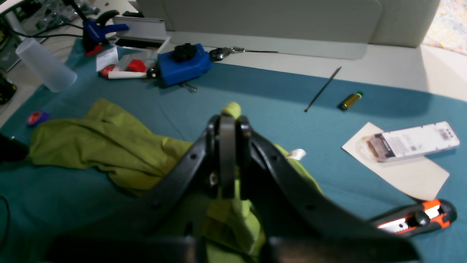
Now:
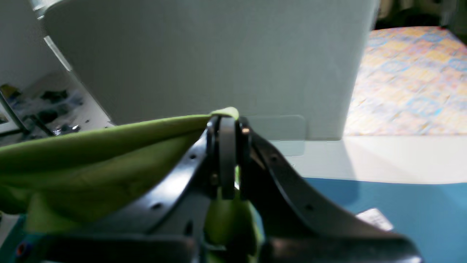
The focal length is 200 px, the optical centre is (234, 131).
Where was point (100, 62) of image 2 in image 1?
out of view
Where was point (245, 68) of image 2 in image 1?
out of view
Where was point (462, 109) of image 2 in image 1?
out of view
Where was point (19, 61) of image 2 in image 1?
out of view
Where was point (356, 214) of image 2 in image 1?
[420, 128]
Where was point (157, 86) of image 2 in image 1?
out of view
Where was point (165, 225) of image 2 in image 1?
on the gripper
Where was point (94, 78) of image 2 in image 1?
out of view
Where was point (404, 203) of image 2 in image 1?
out of view
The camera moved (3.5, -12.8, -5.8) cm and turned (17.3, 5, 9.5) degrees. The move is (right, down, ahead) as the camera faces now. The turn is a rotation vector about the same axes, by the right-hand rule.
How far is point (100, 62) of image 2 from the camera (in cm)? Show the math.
Match in image 1: out of view, so can't triangulate
Depth by eye ≈ 54.0 cm
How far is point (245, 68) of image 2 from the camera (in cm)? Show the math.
Match in image 1: out of view, so can't triangulate
Depth by eye ≈ 48.8 cm
